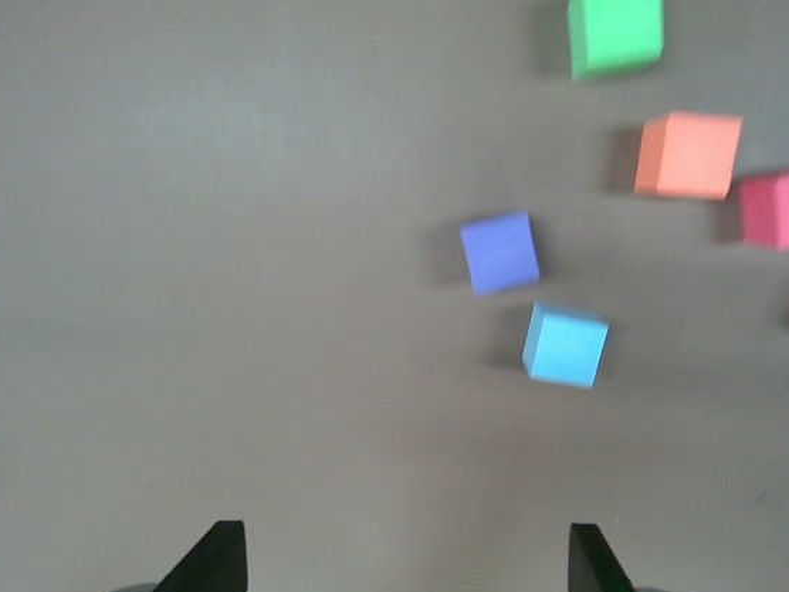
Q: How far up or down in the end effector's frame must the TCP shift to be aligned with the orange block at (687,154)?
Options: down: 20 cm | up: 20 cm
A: up: 20 cm
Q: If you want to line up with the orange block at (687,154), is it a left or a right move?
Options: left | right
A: right
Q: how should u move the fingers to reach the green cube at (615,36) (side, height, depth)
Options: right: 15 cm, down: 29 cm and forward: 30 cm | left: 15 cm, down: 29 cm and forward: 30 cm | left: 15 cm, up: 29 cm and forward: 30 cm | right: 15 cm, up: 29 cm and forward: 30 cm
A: right: 15 cm, up: 29 cm and forward: 30 cm
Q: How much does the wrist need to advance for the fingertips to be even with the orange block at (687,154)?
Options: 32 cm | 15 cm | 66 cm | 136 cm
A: 32 cm
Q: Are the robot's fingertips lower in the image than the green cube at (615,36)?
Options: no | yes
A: yes
